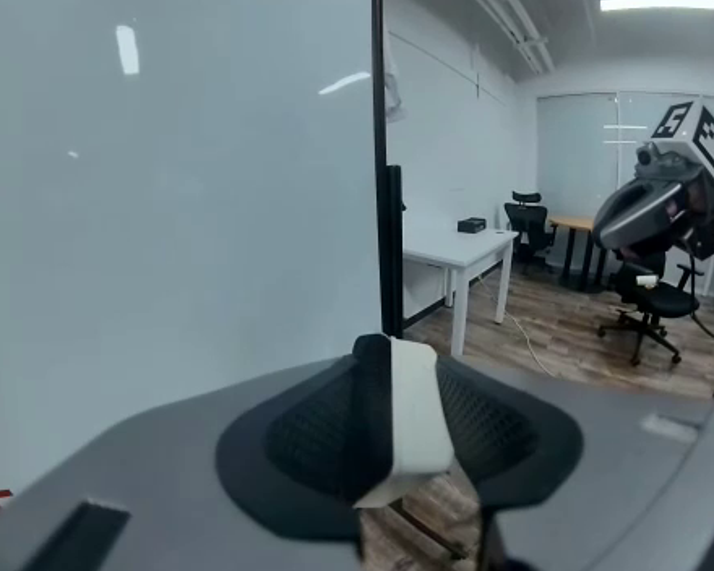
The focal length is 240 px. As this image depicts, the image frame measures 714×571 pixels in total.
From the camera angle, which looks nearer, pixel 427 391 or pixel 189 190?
pixel 427 391

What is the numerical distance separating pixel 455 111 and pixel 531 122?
6.005 feet

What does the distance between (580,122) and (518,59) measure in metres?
1.275

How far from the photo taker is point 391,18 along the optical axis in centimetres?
105.0

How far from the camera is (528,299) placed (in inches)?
84.19

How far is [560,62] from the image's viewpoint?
168.4 centimetres

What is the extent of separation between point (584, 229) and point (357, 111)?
2.800 meters

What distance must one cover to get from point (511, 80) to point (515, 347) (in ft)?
10.823

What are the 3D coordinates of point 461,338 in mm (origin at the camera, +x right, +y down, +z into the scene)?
(578, 312, 1315)

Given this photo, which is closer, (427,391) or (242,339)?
(427,391)

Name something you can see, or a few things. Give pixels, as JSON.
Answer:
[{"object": "eraser", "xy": [417, 416]}]

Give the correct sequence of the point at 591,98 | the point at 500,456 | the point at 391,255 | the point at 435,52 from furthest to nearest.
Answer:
1. the point at 591,98
2. the point at 435,52
3. the point at 391,255
4. the point at 500,456

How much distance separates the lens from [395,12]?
103.9cm

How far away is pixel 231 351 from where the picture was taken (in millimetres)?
252

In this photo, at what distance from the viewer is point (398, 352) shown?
113 millimetres

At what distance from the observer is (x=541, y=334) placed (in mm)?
1639

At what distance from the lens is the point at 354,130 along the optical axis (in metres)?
0.263

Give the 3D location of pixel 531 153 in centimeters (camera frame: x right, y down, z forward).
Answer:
(238.5, -175.1, 252.4)
